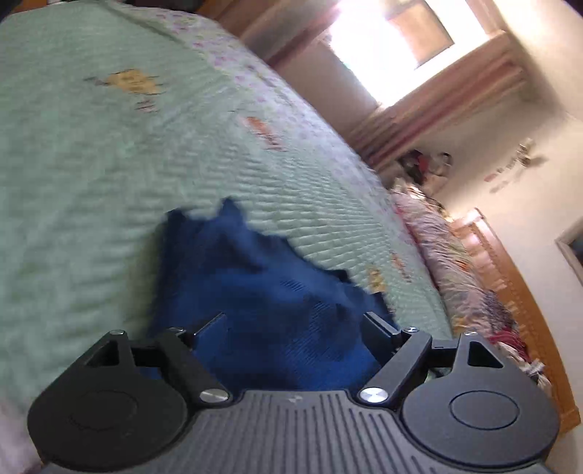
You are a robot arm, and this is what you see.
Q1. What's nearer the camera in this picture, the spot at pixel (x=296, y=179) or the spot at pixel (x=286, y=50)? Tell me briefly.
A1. Should be the spot at pixel (x=296, y=179).

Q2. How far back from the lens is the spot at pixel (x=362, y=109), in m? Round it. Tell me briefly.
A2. The camera is 2.1 m from the spot at pixel (x=362, y=109).

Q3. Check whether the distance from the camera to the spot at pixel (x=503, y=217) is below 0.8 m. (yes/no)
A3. No

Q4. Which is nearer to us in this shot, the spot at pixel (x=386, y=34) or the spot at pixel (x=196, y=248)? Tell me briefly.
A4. The spot at pixel (x=196, y=248) is closer.

